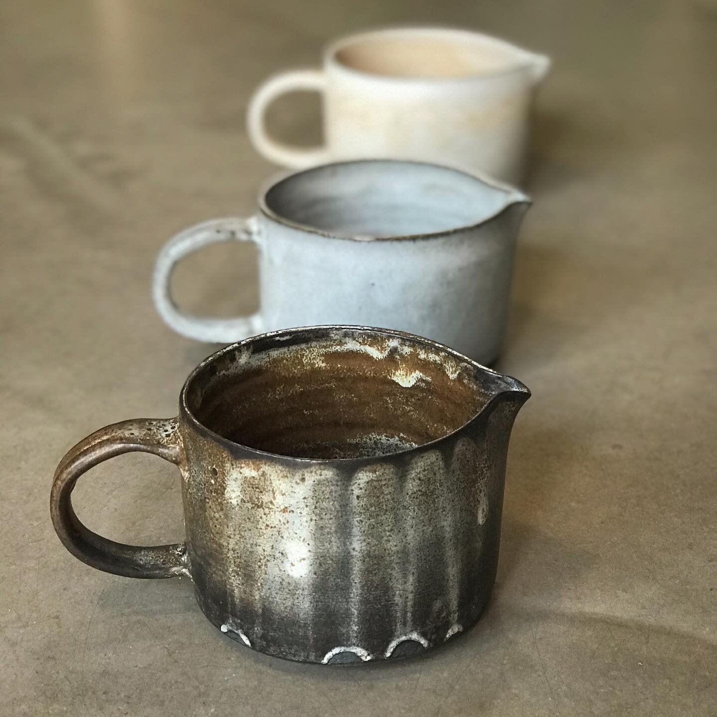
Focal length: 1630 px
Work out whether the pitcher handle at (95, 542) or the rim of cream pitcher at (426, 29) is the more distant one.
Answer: The rim of cream pitcher
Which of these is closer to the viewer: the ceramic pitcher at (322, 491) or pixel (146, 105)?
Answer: The ceramic pitcher at (322, 491)
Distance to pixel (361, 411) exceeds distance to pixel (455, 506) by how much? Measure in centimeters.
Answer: 7.2 cm
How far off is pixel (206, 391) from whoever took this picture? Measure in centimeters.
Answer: 46.6 cm
